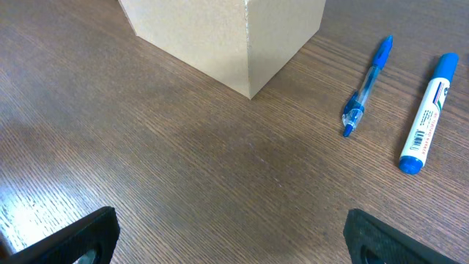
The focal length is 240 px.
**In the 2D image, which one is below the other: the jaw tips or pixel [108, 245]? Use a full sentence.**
Pixel [108, 245] appears below the jaw tips in the 2D image.

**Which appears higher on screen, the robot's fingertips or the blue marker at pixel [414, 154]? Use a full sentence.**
The blue marker at pixel [414, 154] is higher in the frame.

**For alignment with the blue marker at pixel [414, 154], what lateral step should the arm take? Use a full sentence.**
To line the gripper up with the blue marker at pixel [414, 154], it needs to move 14 centimeters to the right.

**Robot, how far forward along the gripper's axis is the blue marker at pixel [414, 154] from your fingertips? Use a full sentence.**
The along-axis distance from the fingertips to the blue marker at pixel [414, 154] works out to 8 centimeters.

